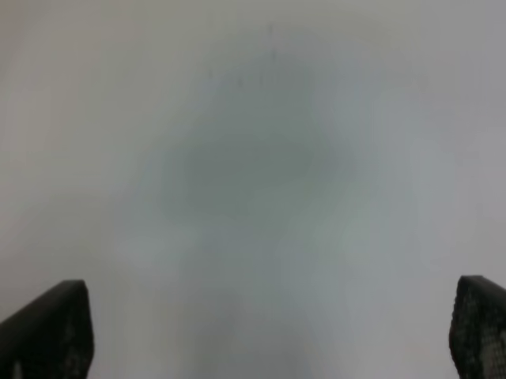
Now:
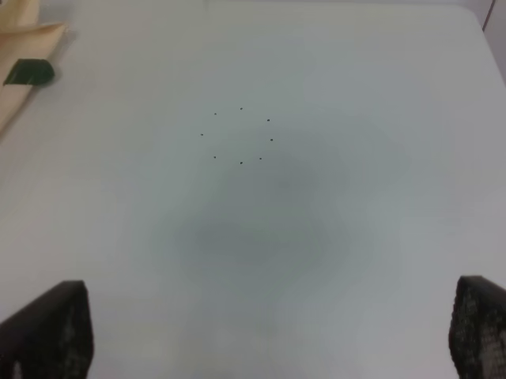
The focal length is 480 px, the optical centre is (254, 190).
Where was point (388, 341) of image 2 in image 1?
[397, 273]
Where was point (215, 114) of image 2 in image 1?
[211, 16]
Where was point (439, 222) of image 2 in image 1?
[458, 143]
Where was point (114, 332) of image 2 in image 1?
[109, 265]
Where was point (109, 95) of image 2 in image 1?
out of view
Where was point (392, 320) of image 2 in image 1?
[402, 251]
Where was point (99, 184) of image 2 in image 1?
[83, 101]
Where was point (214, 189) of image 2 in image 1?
[212, 107]
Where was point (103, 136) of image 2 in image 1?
[84, 44]
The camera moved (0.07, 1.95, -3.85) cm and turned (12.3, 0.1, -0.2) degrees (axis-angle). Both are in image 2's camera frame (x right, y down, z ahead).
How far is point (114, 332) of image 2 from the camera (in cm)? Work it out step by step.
In image 1: (109, 265)
Lens distortion: small
Without the rotation = (109, 265) rotated by (-12.3, -0.1, 0.2) degrees = (99, 376)
Parallax in y = 376 - 332 = 44 px
Pixels from centre = 376 - 190 = 186 px
Depth = (focal length · move down - pixels from centre · move ahead) / parallax = (480 · 1.95 - 186 · (-3.85)) / 44 = (936 - (-716.1)) / 44 = 1652.1 / 44 = 37.5 cm
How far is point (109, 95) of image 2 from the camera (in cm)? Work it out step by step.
In image 1: out of view, so can't triangulate
Estimated depth ≈ 54.7 cm
